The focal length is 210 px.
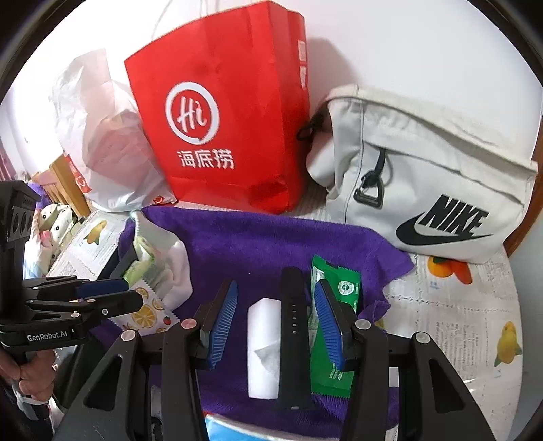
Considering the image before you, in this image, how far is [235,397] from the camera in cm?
12.7

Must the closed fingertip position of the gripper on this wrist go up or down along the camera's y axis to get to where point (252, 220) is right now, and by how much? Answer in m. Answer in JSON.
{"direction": "up", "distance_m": 0.049}

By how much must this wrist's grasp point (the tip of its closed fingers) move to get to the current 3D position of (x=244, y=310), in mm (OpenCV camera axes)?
(-33, 46, 73)

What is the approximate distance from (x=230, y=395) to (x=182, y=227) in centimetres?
22.5

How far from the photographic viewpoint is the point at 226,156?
0.240m

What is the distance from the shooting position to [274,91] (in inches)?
6.66

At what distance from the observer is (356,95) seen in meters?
0.161

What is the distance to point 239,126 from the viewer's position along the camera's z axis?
0.676 ft

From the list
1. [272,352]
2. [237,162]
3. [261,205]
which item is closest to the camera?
[272,352]

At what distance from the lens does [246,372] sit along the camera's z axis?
0.156m

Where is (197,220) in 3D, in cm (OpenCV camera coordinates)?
(-10.7, -1.4, 26.9)

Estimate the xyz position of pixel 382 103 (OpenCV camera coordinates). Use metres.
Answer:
(0.101, -0.122, 0.154)

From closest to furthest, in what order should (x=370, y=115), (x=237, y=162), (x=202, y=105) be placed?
1. (x=370, y=115)
2. (x=202, y=105)
3. (x=237, y=162)

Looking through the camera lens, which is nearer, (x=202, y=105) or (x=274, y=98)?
(x=274, y=98)

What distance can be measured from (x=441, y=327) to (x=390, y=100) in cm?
24.6

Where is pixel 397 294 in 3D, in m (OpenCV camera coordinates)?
(0.137, 0.072, 0.200)

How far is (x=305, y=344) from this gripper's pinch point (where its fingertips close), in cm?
4.8

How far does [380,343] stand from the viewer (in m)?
0.063

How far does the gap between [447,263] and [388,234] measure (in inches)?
4.48

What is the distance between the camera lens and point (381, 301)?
15.3 centimetres

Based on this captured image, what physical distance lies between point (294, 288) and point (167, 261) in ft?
0.483

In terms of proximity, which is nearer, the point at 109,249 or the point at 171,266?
the point at 171,266

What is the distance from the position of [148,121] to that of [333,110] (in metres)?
0.256

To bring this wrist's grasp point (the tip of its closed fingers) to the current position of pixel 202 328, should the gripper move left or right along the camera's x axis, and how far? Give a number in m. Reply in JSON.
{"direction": "left", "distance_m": 0.030}

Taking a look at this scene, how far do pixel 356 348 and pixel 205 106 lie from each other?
0.251 m

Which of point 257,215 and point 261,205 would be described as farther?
point 261,205

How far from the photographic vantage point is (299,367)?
0.386 feet
